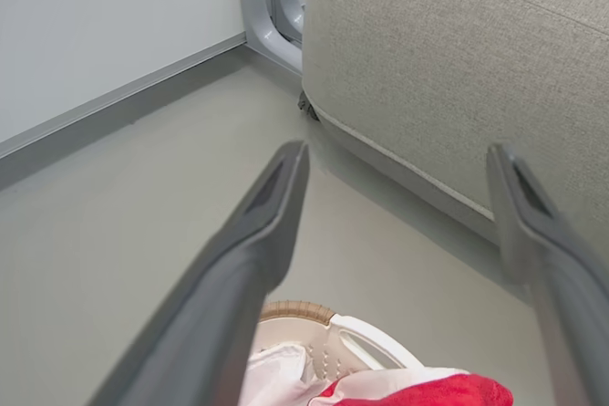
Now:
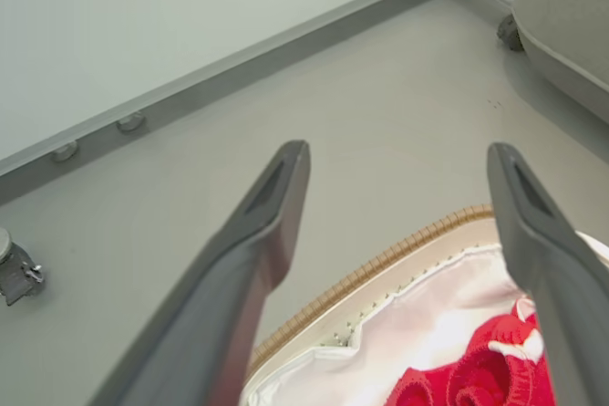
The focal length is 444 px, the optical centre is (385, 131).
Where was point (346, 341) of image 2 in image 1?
out of view
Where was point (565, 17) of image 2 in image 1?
[344, 92]
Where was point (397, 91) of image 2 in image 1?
[195, 175]
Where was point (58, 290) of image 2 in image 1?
out of view
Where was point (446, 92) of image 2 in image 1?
[248, 170]
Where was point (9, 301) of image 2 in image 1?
out of view
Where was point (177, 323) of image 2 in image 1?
on the gripper
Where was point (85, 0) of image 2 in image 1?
out of view
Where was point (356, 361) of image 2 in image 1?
out of view
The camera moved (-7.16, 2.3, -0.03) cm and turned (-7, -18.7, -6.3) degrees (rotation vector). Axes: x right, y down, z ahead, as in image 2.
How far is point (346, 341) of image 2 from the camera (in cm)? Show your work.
Same point in image 1: out of view, so can't triangulate
Depth ≈ 35.1 cm
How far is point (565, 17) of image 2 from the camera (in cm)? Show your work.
Same point in image 1: (344, 92)
Lens distortion: small
With the camera's turn undone = (344, 92) rotated by (7, 18.7, 6.3) degrees = (499, 38)
Shift in x = 499 − 565 = -66 px
Pixels from centre = 499 − 385 = 114 px
Depth = (focal length × move right − pixels from centre × move ahead) ÷ shift = (444 × (-7.16) − 114 × (-0.03)) ÷ (-66) = (-3179.04 − (-3.42)) ÷ (-66) = -3175.62 ÷ (-66) = 48.1 cm
